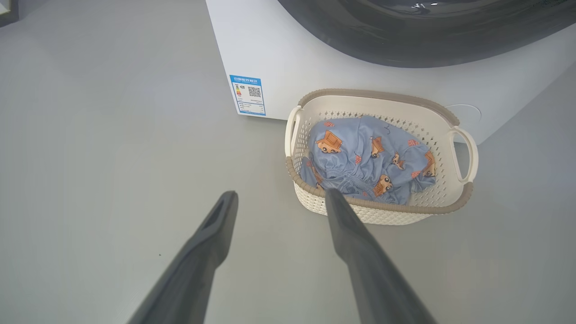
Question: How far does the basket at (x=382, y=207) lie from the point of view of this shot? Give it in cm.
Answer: around 29.8 cm

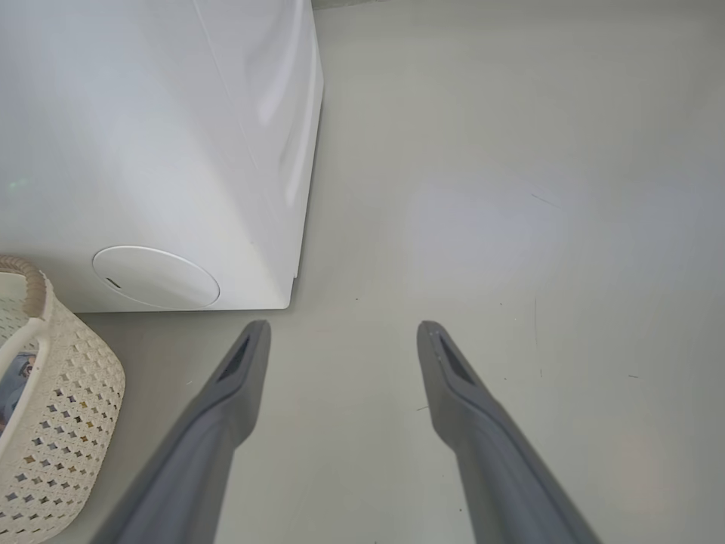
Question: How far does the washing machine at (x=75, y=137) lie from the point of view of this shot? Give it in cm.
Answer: around 18.6 cm

